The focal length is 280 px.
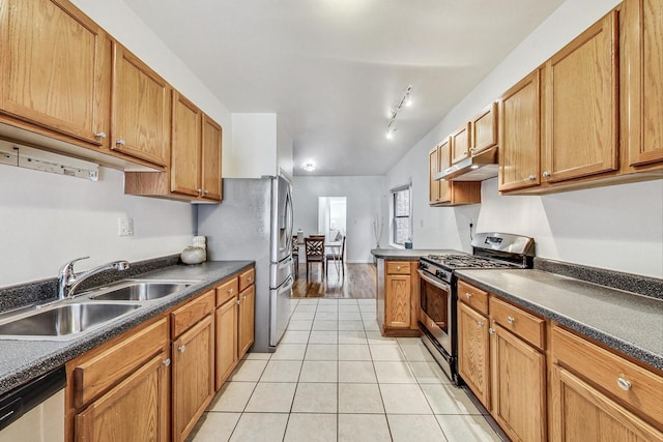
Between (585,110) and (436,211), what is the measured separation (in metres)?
2.63

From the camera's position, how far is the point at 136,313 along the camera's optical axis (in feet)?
3.68

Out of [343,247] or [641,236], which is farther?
[343,247]

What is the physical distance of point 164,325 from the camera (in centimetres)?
129

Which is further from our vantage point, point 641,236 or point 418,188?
point 418,188

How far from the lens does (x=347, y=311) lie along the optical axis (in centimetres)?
382

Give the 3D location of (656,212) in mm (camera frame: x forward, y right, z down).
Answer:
(1265, 1467, -37)

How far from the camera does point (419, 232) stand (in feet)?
15.4

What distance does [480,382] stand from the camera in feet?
5.60

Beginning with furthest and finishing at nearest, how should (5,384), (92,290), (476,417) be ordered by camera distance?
(476,417)
(92,290)
(5,384)

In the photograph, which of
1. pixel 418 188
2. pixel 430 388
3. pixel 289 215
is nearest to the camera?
pixel 430 388

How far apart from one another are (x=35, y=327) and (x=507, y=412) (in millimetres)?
2177

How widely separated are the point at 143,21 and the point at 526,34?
261cm

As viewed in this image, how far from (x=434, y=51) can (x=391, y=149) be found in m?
3.00

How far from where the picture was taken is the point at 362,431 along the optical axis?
164 centimetres

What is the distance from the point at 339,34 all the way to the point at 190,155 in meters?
1.37

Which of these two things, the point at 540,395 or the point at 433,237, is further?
the point at 433,237

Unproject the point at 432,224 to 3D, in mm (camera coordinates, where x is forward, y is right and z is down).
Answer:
(4074, 1470, 45)

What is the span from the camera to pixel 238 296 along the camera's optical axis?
88.5 inches

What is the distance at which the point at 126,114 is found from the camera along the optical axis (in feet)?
4.66

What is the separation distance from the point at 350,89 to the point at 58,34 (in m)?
2.16

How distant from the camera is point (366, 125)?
3.81 meters

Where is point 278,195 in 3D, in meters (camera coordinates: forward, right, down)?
(2.66, -0.51, -0.25)
